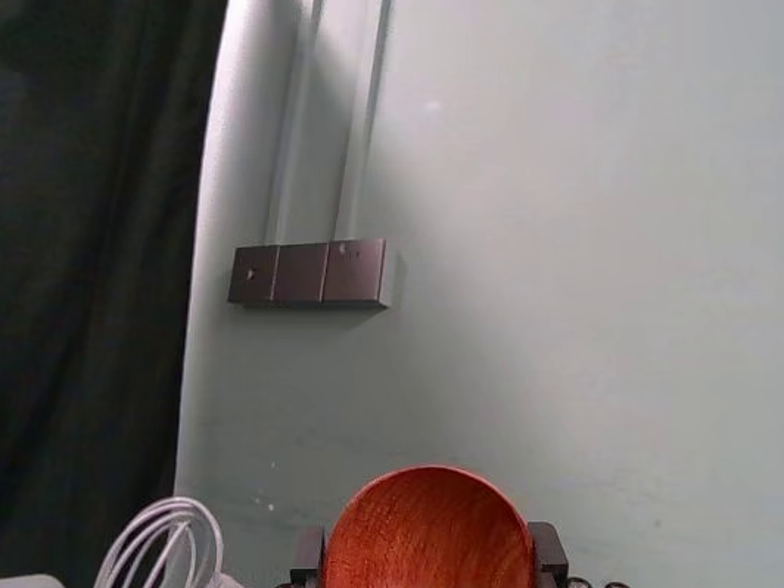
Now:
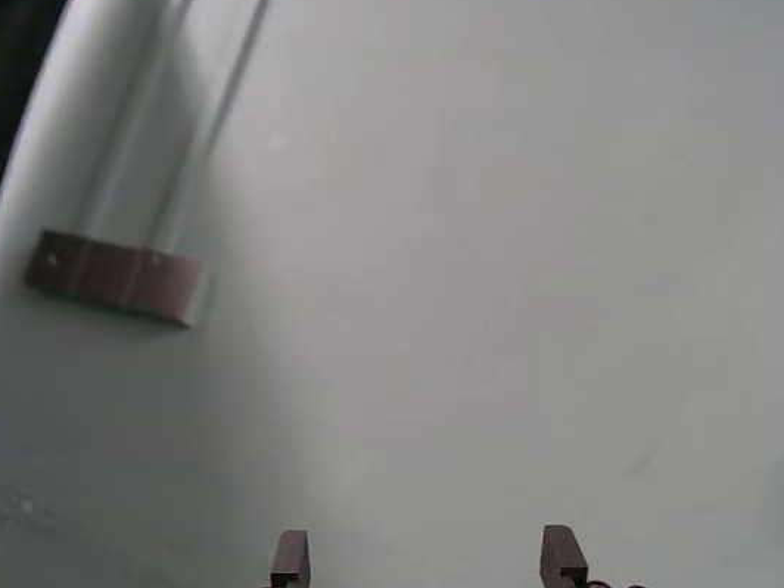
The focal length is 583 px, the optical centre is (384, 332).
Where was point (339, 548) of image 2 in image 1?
[593, 502]
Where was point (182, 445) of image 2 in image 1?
[402, 423]
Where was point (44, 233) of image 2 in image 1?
[237, 251]
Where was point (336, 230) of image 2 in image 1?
[514, 174]
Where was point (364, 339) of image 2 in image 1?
[571, 276]
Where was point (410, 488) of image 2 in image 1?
[662, 423]
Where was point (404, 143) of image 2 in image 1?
[567, 65]
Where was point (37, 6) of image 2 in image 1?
[196, 56]
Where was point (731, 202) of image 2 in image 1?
out of view
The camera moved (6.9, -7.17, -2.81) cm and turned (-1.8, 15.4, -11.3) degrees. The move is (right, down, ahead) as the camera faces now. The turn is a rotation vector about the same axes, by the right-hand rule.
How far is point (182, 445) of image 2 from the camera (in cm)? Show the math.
Match in image 1: (402, 423)
Lens distortion: small
Without the rotation = (402, 423) rotated by (1.8, -15.4, 11.3) degrees = (227, 393)
Shift in y = 393 - 445 = -52 px
Pixels from centre = 393 - 332 = 61 px
Depth = (focal length * move down - pixels from centre * move ahead) / shift = (583 * (-7.17) - 61 * (-2.81)) / (-52) = (-4180.11 - (-171.41)) / (-52) = -4008.7 / (-52) = 77.1 cm
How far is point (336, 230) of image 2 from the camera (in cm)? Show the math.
Match in image 1: (514, 174)
Lens distortion: small
Without the rotation = (514, 174) rotated by (1.8, -15.4, 11.3) degrees = (386, 172)
Shift in y = 172 - 230 = -58 px
Pixels from centre = 172 - 332 = -160 px
Depth = (focal length * move down - pixels from centre * move ahead) / shift = (583 * (-7.17) - (-160) * (-2.81)) / (-58) = (-4180.11 - 449.6) / (-58) = -4629.71 / (-58) = 79.8 cm
